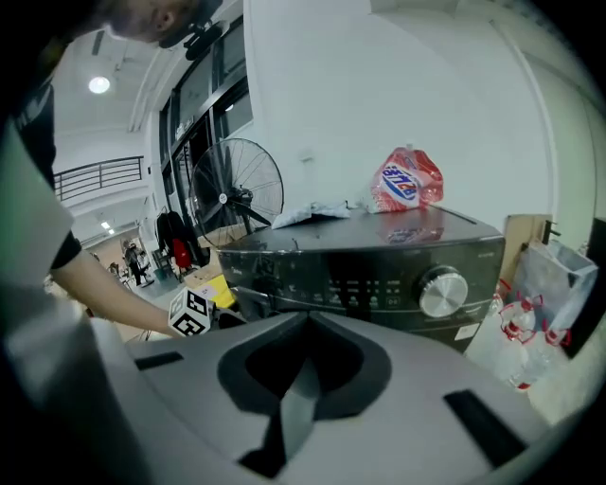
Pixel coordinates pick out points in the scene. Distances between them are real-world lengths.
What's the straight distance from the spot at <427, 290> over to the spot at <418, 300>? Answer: 0.8 in or so.
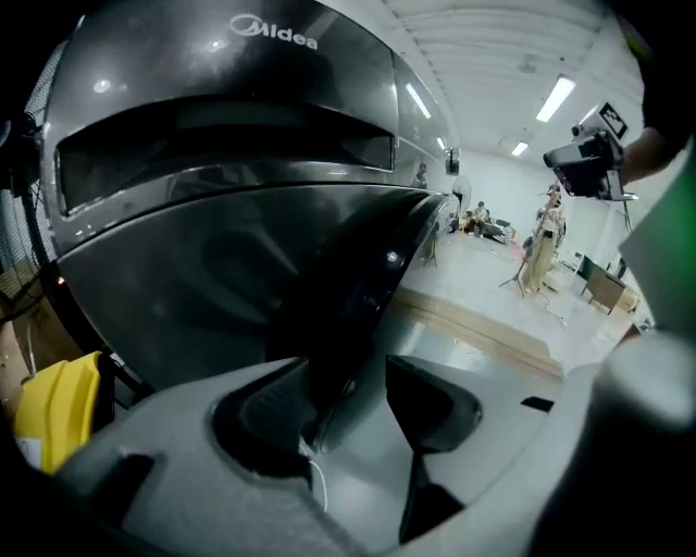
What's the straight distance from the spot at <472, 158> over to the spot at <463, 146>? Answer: 19.2 in or so.
